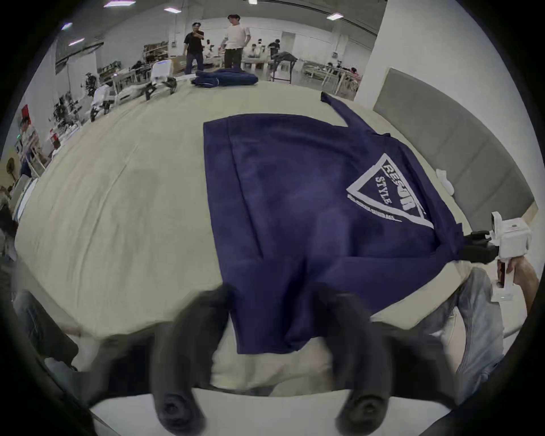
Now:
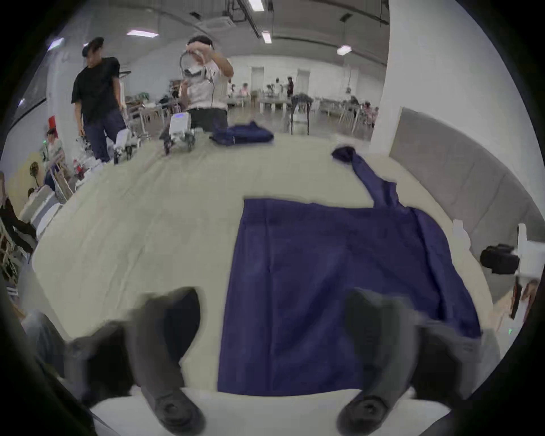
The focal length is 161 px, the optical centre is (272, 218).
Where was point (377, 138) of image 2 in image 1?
[360, 94]
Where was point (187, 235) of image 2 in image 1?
[172, 147]
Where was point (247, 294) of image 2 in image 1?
[240, 185]
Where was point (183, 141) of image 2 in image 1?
[165, 85]
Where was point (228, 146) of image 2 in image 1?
[211, 88]
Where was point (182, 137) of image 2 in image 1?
[165, 81]
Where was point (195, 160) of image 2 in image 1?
[177, 99]
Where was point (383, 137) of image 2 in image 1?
[367, 95]
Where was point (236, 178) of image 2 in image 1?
[222, 106]
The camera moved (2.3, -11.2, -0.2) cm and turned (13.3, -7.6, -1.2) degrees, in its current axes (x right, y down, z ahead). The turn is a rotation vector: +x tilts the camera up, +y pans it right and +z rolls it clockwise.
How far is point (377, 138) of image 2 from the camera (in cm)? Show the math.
Match in image 1: (360, 94)
Lens distortion: too large to triangulate
Depth by eye ≈ 117.8 cm
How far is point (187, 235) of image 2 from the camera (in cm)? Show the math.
Match in image 1: (172, 147)
Lens distortion: too large to triangulate
Depth by eye ≈ 30.6 cm
